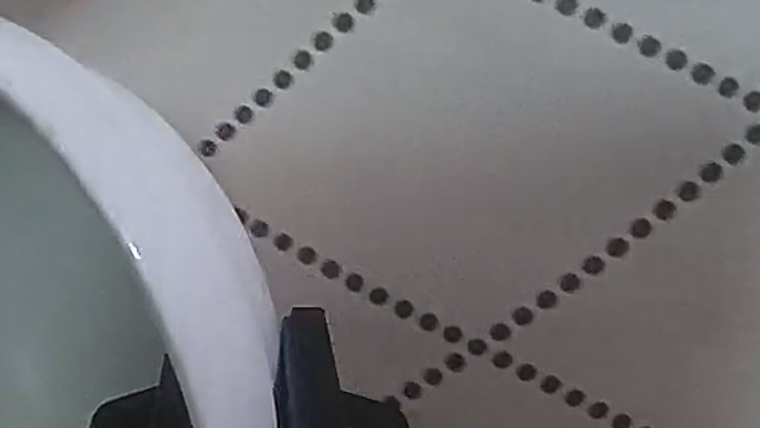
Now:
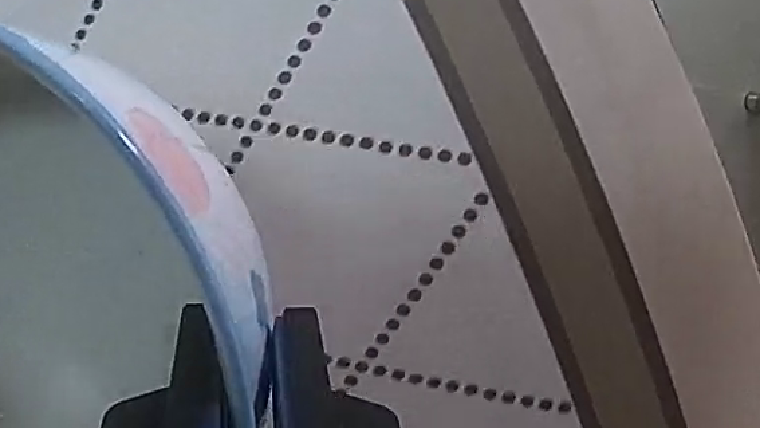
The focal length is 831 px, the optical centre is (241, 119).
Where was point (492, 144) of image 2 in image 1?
out of view
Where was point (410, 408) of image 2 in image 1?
out of view
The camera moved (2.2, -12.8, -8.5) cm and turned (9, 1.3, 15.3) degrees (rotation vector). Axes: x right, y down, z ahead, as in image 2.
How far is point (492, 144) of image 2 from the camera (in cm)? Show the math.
Match in image 1: out of view, so can't triangulate
Depth by eye ≈ 18.6 cm
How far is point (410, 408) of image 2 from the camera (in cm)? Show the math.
Match in image 1: out of view, so can't triangulate
Depth by eye ≈ 19.7 cm
